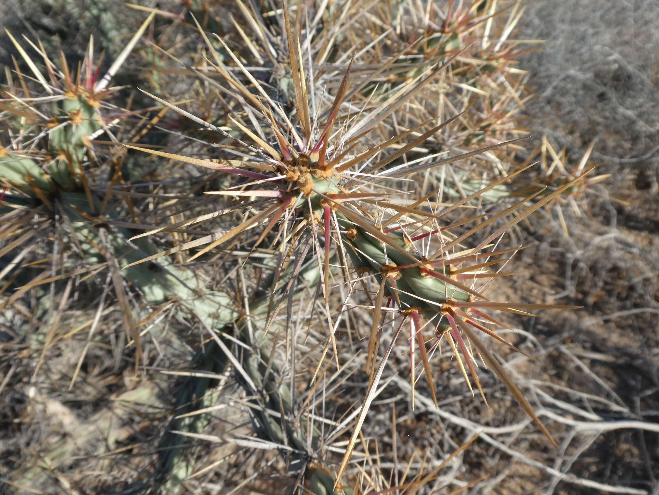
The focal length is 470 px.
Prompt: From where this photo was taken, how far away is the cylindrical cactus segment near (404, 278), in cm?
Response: 16.4

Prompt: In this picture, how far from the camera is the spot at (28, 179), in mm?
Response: 226

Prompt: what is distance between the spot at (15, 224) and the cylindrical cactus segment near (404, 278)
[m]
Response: 0.194

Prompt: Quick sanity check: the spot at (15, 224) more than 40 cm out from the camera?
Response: no

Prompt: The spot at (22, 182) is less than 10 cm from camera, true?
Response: no

